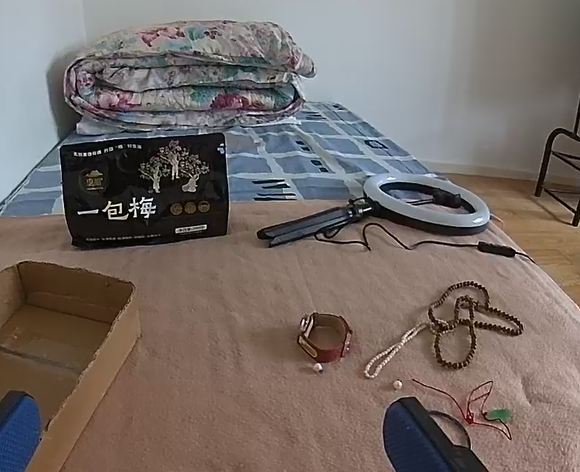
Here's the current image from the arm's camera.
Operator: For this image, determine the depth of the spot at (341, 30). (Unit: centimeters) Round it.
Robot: It's about 164 centimeters away.
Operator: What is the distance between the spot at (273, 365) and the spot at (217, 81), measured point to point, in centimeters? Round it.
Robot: Somewhere around 99 centimeters.
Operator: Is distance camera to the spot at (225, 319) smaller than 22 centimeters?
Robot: no
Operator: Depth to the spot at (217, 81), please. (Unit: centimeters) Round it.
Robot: The camera is 119 centimeters from the spot at (217, 81).
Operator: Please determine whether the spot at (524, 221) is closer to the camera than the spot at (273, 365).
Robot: no
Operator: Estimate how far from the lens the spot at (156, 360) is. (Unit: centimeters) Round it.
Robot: 39 centimeters or so.
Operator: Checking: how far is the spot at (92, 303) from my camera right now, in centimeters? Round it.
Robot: Somewhere near 42 centimeters.
